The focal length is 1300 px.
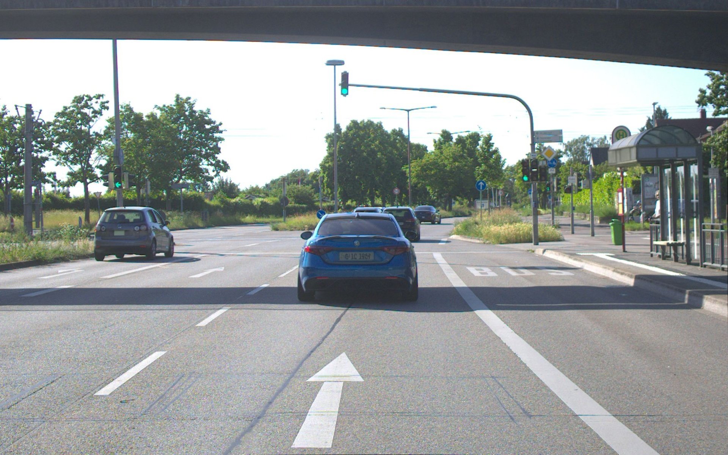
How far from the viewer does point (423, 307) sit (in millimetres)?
19045

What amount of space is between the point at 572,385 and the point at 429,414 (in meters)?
1.93

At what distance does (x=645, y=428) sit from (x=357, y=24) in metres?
21.1

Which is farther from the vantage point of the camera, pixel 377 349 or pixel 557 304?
pixel 557 304

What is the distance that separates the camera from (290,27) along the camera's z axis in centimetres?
2930

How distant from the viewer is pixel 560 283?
24.1m

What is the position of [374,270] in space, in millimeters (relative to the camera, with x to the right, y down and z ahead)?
(186, 688, 18982)

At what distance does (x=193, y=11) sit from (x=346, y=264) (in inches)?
473

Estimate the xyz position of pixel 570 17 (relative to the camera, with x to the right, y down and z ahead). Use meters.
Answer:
(4.67, -4.57, 29.10)

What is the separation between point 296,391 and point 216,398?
780 mm

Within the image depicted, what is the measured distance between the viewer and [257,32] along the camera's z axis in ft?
96.3

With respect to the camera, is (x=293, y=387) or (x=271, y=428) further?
(x=293, y=387)

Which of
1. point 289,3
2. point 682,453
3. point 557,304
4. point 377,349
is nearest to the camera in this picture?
point 682,453

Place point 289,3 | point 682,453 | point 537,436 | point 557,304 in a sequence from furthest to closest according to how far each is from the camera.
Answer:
point 289,3 → point 557,304 → point 537,436 → point 682,453

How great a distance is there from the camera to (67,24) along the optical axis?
2946 centimetres

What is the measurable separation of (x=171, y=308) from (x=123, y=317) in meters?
1.63

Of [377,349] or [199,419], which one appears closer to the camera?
[199,419]

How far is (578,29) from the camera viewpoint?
95.5 feet

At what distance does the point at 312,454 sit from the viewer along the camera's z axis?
8219 mm

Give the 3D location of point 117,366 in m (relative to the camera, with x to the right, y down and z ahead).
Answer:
(-2.37, 1.38, 12.60)

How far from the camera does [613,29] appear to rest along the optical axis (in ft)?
95.3

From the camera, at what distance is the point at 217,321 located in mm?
17023

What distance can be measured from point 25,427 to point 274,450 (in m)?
1.96
